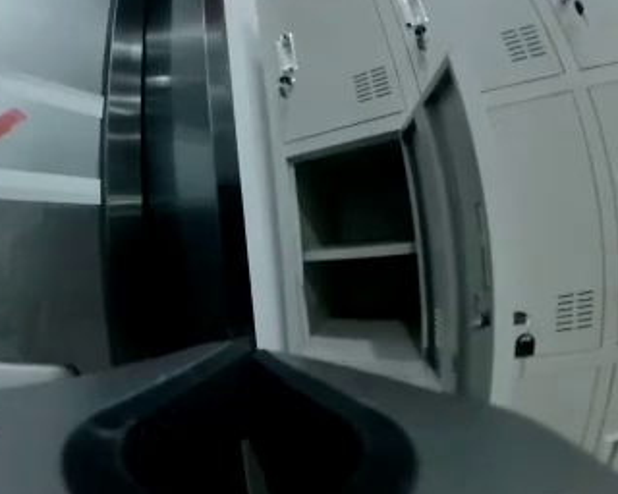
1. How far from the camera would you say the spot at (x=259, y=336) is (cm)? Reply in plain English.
The range from the camera to the spot at (x=259, y=336) is 56.8 cm.
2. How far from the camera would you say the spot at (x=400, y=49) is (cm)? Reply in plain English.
The z-distance from the camera to the spot at (x=400, y=49) is 47.4 cm.
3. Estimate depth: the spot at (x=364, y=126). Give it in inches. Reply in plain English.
Looking through the camera, the spot at (x=364, y=126) is about 20.6 in away.
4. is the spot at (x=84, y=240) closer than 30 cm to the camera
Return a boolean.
false
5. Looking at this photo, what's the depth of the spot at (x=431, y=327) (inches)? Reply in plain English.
The depth of the spot at (x=431, y=327) is 20.1 in.
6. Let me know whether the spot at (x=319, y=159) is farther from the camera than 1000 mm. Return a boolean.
false
